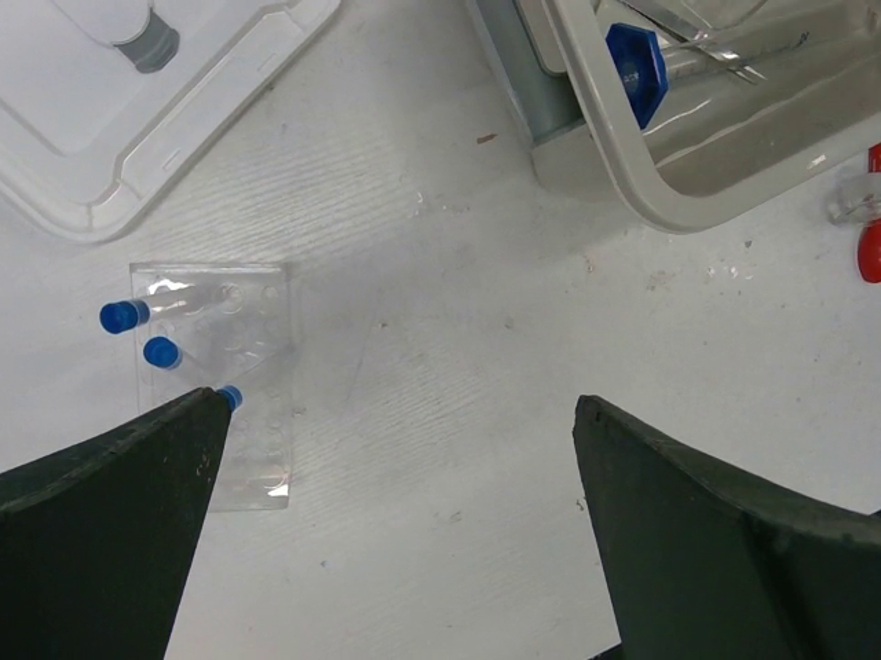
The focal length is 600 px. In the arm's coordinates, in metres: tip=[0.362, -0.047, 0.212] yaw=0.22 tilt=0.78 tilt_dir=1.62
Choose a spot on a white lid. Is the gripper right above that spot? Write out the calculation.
White lid: pixel (75, 129)
Going straight down, the gripper lands at: (355, 326)
Offset right in the picture ≈ -0.146 m
Offset up in the picture ≈ 0.105 m
Picture right, in the arm's axes = (cos(yaw), sin(yaw)) = (cos(0.22), sin(0.22)) = (0.976, 0.218)
Picture up, in the arm's axes = (-sin(yaw), cos(yaw)) = (-0.218, 0.976)
Move = offset right × picture right + offset up × picture up = -0.146 × (0.976, 0.218) + 0.105 × (-0.218, 0.976) = (-0.165, 0.071) m
Target = tip + move = (0.362, -0.047) + (-0.165, 0.071) = (0.197, 0.024) m
Distance to move = √((-0.165)² + 0.071²) = 0.180 m
Lined up (within 0.02 m)? 0.180 ≥ 0.02, so no
